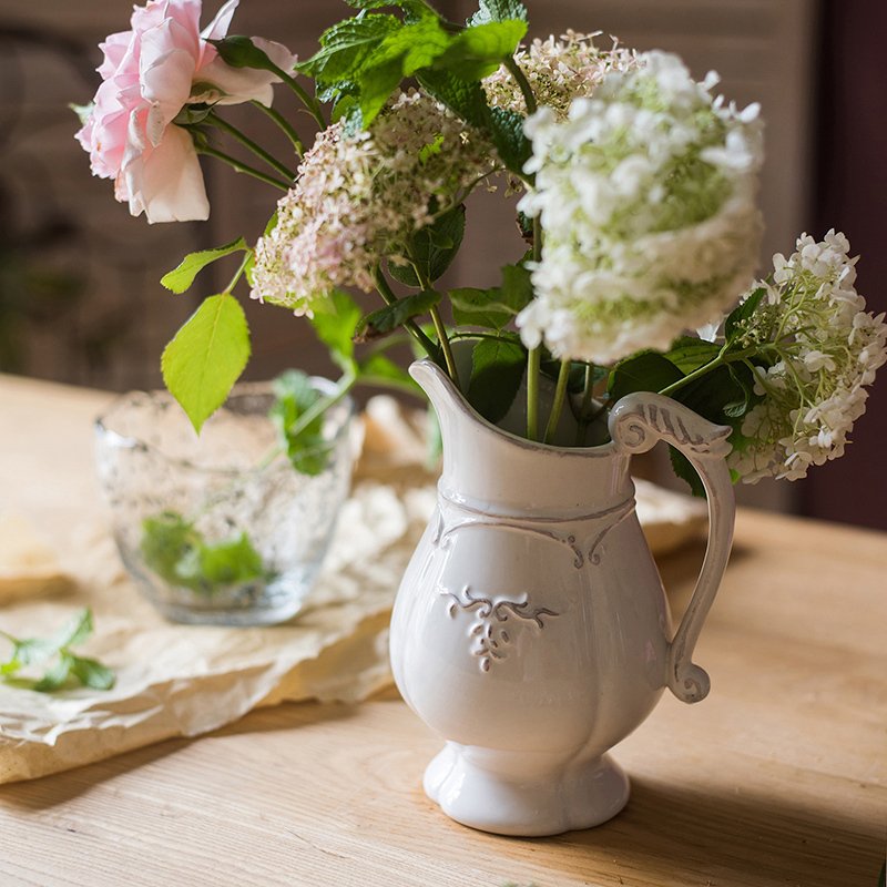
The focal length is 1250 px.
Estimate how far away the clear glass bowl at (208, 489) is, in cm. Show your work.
Opposite edges: (96, 467), (353, 467)
Actual span ≈ 20.8 cm
Span in pixels = 353 - 96 = 257 px
Depth = focal length * actual span / span in pixels = 1250 * 20.8 / 257 = 101.2 cm
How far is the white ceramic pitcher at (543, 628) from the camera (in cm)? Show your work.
Opposite edges: (442, 371), (445, 814)
Actual span ≈ 24.1 cm
Span in pixels = sqrt((445 - 442)^2 + (814 - 371)^2) = 443 px
Depth = focal length * actual span / span in pixels = 1250 * 24.1 / 443 = 68.0 cm
